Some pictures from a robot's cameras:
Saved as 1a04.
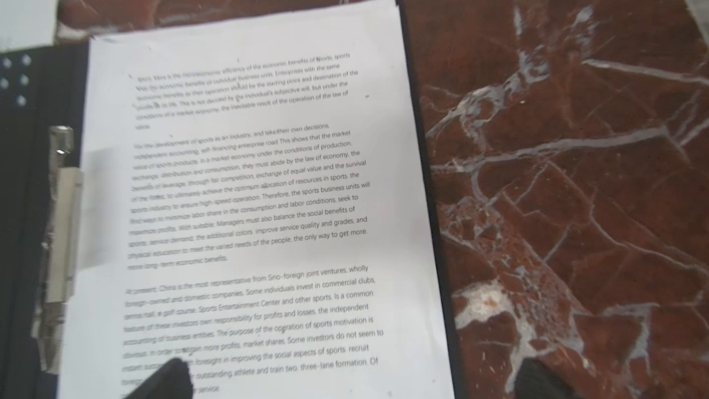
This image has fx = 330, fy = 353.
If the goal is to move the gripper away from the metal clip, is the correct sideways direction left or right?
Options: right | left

right

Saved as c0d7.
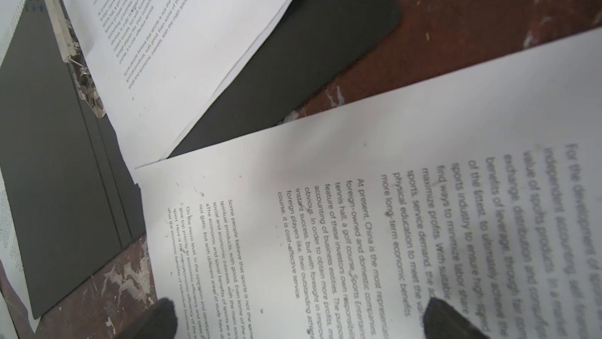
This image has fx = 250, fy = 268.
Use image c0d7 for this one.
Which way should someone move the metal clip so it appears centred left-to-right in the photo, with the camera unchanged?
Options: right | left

right

